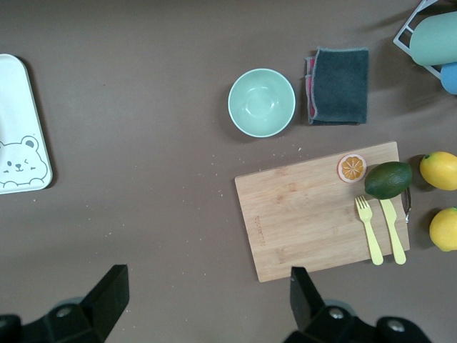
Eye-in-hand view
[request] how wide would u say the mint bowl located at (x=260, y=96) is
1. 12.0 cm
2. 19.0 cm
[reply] 1
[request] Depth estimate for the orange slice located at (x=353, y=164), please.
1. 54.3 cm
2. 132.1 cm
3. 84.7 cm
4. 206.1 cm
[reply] 1
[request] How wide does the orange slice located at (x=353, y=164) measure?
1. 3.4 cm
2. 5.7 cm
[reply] 2
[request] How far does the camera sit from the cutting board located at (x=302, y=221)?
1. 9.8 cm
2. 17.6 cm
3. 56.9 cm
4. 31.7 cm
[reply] 3
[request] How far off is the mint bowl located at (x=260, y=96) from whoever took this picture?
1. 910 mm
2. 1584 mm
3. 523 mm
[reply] 3
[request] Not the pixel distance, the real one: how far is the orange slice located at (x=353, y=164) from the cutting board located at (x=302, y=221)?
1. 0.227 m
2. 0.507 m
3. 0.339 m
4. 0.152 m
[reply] 4
